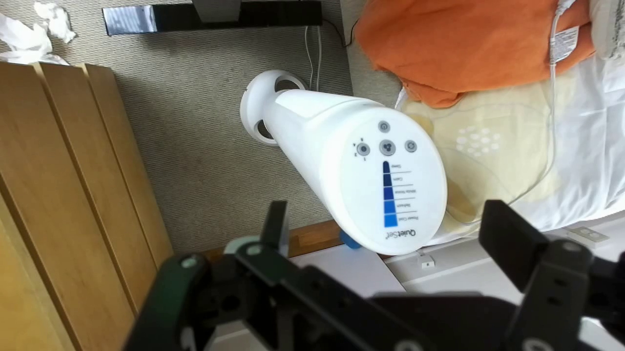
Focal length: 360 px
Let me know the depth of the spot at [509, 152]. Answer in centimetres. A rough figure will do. around 68 cm
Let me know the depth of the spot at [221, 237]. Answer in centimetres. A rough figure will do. around 134 cm
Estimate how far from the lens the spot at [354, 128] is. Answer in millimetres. around 344 mm
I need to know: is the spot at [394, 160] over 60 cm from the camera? no
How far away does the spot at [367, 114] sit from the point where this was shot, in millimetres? around 352 mm
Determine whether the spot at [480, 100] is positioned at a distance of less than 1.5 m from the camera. yes
